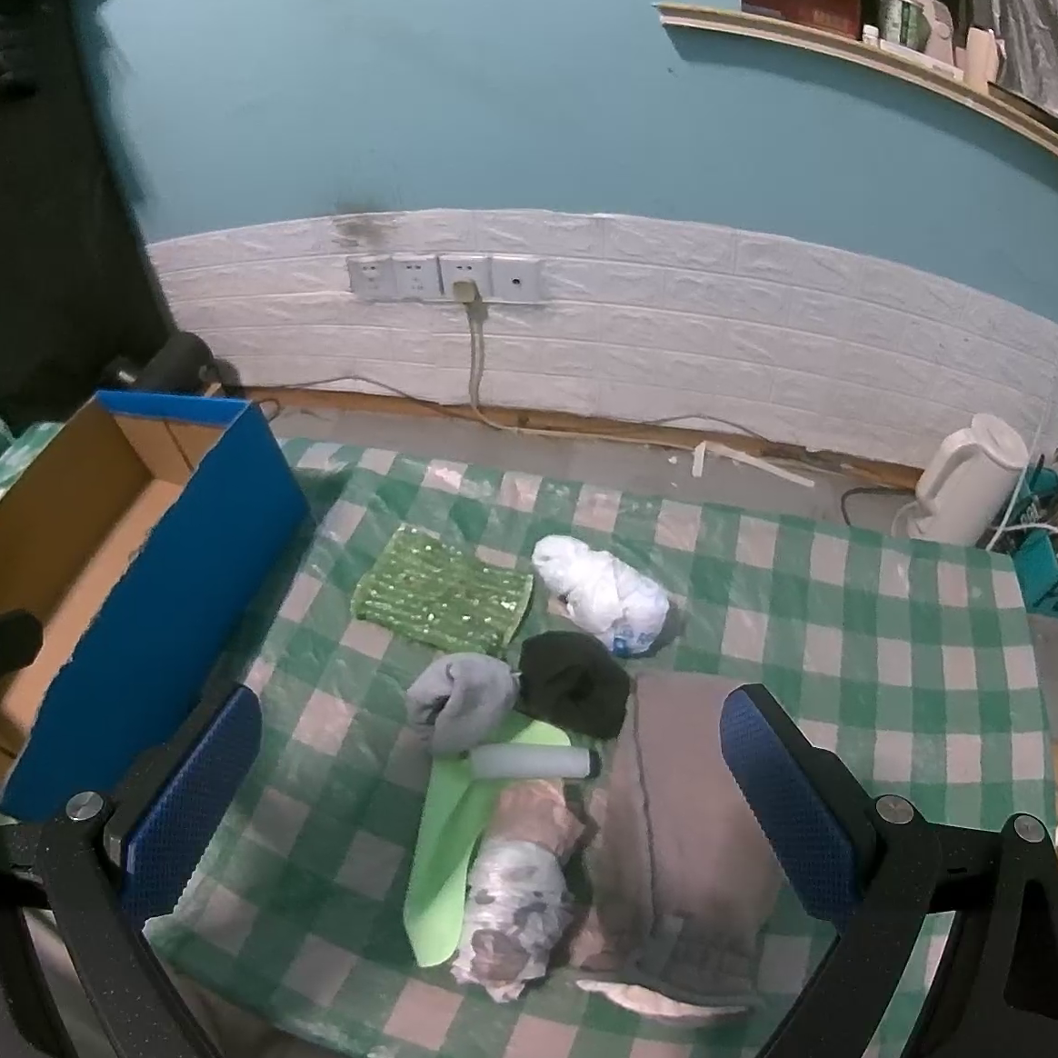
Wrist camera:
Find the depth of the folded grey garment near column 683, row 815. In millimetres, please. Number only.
258
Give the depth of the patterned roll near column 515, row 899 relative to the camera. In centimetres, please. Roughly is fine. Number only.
21
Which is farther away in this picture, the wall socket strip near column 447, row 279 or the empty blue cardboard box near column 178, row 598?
wall socket strip
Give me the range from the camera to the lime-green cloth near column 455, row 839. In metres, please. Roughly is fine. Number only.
0.27
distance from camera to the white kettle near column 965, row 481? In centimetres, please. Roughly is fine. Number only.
62
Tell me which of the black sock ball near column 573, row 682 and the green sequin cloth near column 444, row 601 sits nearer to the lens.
black sock ball
